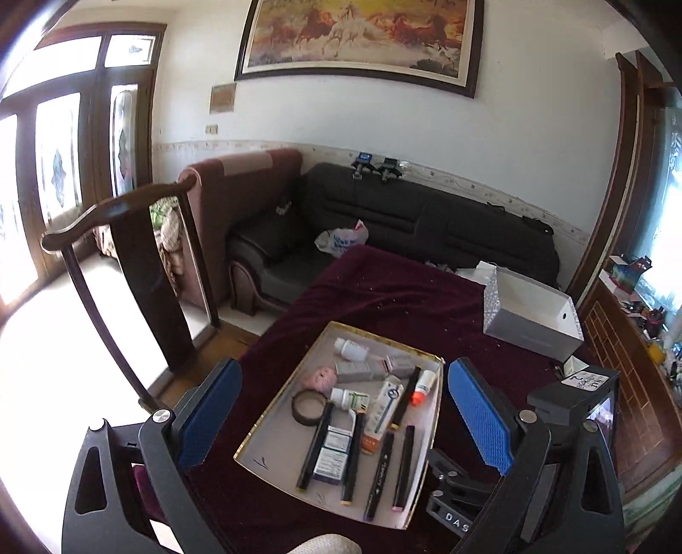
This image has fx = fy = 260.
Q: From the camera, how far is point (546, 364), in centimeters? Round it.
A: Somewhere near 51cm.
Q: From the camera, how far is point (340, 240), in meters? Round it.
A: Estimated at 1.48m.
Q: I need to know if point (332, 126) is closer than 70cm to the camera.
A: no
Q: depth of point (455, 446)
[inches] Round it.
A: 13in, roughly.
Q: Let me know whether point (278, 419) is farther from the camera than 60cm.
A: no
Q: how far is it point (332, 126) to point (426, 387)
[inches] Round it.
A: Roughly 71in in a straight line.
